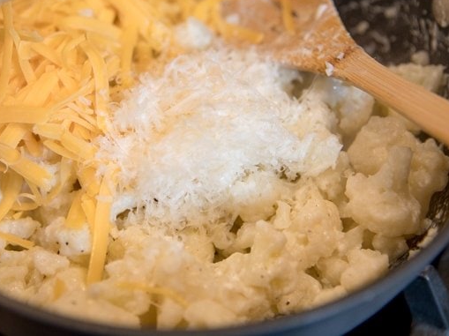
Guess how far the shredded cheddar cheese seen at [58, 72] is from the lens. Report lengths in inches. The depth is 15.5 in.
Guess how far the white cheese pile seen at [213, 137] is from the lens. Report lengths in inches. The depth is 14.9 in.
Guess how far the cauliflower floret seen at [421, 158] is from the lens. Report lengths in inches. The depth is 14.9 in.
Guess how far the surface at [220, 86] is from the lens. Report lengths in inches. The depth is 15.5 in.
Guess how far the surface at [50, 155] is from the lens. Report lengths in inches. The depth is 15.3 in.
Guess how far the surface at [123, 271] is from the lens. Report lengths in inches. The depth is 13.9 in.
